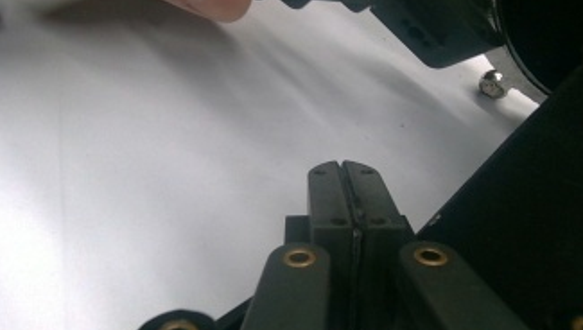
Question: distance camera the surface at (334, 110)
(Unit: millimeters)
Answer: 152 millimeters.

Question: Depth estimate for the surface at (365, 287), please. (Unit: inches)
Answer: Maybe 2.9 inches.

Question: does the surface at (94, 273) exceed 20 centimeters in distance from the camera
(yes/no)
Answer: No.

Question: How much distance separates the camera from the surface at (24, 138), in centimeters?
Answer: Estimated at 13.7 centimeters.

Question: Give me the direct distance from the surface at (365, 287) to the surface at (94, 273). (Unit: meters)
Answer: The distance is about 0.080 meters.

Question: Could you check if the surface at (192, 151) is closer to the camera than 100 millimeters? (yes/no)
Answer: No.

